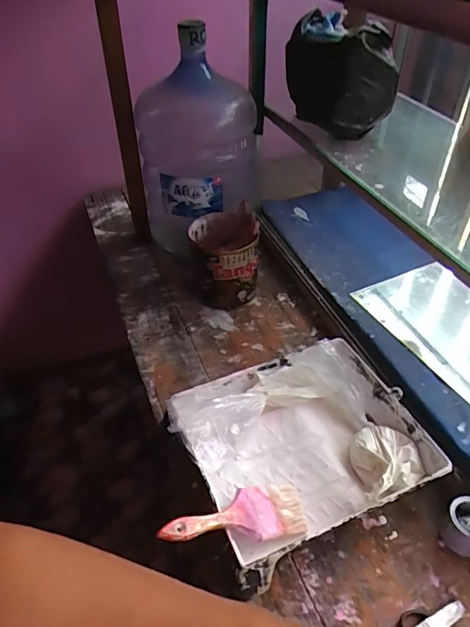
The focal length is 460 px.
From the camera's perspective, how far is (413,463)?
70.1 centimetres

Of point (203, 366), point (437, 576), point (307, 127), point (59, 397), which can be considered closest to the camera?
point (437, 576)

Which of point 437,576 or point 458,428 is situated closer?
point 437,576

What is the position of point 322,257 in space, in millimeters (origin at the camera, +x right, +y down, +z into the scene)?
(211, -136, 1114)

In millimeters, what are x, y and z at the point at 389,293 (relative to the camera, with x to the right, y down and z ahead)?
(344, -45, 1024)

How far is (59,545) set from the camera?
358 mm

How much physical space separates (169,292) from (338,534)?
64.0 centimetres

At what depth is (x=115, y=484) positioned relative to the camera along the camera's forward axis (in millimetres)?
1564

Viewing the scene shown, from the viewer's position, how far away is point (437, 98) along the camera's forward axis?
1531 millimetres

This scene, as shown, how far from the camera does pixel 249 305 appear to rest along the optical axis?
3.403 ft

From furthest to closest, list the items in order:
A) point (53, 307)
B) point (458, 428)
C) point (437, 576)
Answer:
point (53, 307) → point (458, 428) → point (437, 576)

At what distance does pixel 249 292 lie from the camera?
102.0 cm

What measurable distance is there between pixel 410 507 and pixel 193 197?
2.372 ft

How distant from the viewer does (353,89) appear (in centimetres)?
86.5

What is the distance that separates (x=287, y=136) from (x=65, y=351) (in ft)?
3.494

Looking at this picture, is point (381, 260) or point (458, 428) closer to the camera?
point (458, 428)

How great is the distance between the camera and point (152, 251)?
1.185 m

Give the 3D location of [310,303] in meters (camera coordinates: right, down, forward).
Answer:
(0.166, -0.022, 1.015)

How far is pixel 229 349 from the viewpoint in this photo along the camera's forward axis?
3.098 ft

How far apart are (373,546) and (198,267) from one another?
2.236 ft

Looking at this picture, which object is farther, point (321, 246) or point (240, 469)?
point (321, 246)

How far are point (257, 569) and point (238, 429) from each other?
0.656 ft

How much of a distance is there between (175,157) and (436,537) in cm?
85.1
